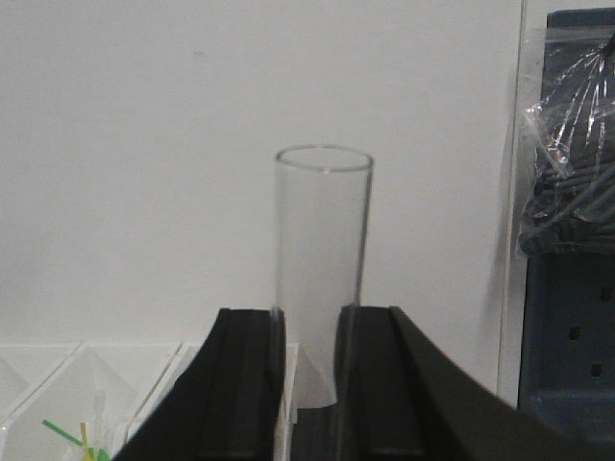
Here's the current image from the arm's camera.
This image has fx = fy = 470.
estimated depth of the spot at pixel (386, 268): 0.678 meters
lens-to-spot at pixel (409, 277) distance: 0.678 meters
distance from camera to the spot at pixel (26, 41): 0.628 meters
